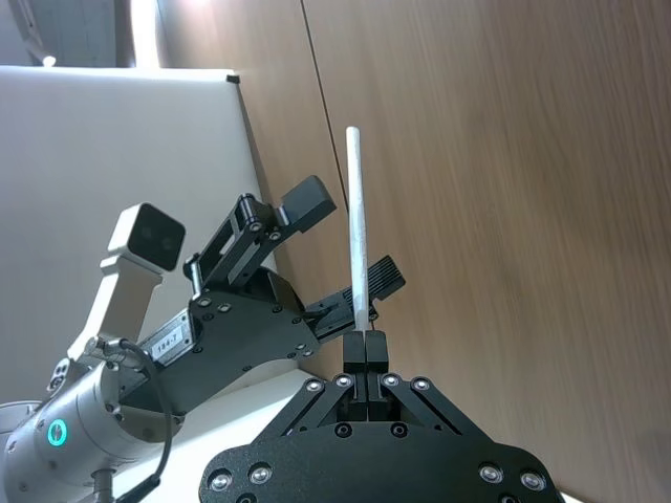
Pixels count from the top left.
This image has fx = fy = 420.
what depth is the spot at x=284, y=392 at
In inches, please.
30.4 in
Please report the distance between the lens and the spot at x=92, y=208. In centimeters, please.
70.7 cm
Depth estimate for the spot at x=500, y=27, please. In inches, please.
13.0 in
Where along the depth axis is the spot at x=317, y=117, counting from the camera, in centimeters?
60.8 cm
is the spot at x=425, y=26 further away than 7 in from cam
Yes
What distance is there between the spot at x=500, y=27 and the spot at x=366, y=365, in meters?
0.309 m
